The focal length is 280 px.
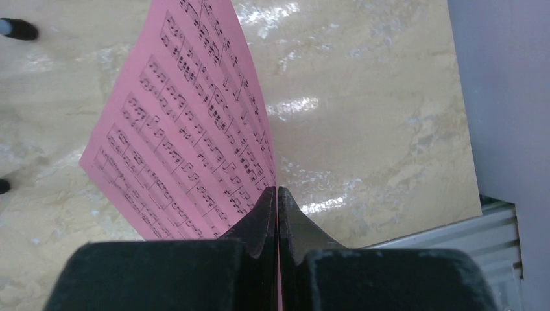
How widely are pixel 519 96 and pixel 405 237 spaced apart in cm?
19.5

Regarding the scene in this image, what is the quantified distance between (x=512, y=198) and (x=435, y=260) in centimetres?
40.3

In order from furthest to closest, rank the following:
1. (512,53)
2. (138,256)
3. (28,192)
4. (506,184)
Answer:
(506,184) → (28,192) → (512,53) → (138,256)

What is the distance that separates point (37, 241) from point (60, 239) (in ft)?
0.083

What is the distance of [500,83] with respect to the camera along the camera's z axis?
309 millimetres

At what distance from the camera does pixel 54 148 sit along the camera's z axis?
309 millimetres

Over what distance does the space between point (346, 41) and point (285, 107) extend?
9.9 cm

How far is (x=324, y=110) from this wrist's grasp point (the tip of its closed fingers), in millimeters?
196

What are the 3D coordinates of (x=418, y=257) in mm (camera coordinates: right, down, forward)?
(16, 12, 33)

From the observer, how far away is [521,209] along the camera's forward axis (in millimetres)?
328

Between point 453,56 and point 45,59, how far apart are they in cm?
44.9

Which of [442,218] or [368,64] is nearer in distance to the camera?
[368,64]

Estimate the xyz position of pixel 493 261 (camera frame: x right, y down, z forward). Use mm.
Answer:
(266, 127, 347)

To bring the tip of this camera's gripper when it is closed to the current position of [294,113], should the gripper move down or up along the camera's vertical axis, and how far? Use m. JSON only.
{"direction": "up", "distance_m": 0.078}

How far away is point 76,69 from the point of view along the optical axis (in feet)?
0.982

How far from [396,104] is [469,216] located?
0.554 feet

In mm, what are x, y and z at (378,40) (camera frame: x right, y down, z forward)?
(109, -132, 311)

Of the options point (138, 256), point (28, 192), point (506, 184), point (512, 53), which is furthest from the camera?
point (506, 184)

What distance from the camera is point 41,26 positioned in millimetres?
292

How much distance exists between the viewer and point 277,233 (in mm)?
91

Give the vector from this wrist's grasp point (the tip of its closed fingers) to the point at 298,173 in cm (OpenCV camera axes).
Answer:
(2.2, -0.9, 17.8)

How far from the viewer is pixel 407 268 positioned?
32 mm

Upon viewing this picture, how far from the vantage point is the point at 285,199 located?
12.2cm

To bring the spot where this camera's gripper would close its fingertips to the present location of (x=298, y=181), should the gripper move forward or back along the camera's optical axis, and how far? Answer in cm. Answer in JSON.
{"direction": "forward", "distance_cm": 17.9}

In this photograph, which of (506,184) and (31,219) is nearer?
(31,219)

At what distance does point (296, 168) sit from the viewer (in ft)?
1.067

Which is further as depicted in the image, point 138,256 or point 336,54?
point 336,54
